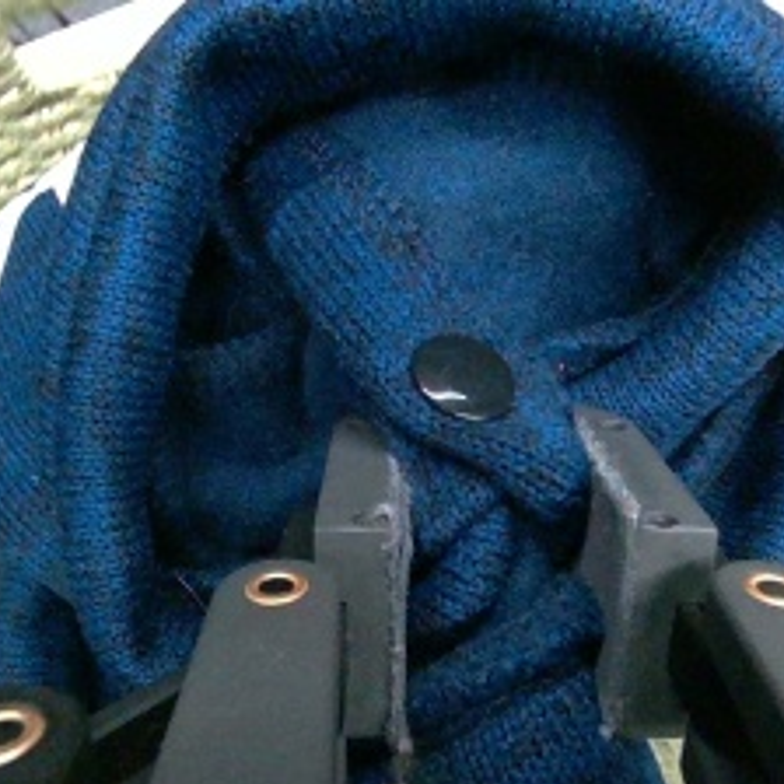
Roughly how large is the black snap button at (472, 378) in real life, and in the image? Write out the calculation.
Actual size: about 1.2 cm
Opposite edges: (414, 378), (512, 378)
Apparent size = 512 - 414 = 98 px
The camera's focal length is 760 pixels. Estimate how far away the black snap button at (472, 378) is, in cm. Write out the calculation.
Distance from the camera = focal length * actual size / apparent size = 760 * 1.2 / 98 = 9.3 cm
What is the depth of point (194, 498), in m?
0.101
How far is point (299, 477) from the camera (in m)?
0.099
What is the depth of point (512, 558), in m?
0.093
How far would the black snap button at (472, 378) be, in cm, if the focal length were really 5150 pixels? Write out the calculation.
Distance from the camera = focal length * actual size / apparent size = 5150 * 1.2 / 98 = 63.1 cm
